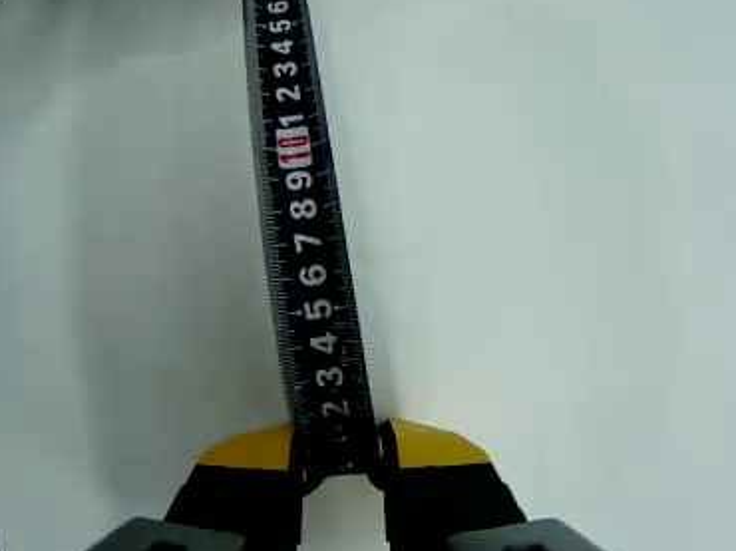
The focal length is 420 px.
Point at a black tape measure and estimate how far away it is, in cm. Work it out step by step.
Position in the image: (305, 239)
Edge pixels: (262, 217), (339, 205)
Span in the image = sqrt((339 - 262)**2 + (217 - 205)**2) = 78 px
Real span ~ 2.2 cm
Distance = focal length * real span / span in the image = 420 * 2.2 / 78 = 11.8 cm
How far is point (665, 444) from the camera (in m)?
0.116
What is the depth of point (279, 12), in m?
0.131
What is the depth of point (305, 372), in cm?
10.8
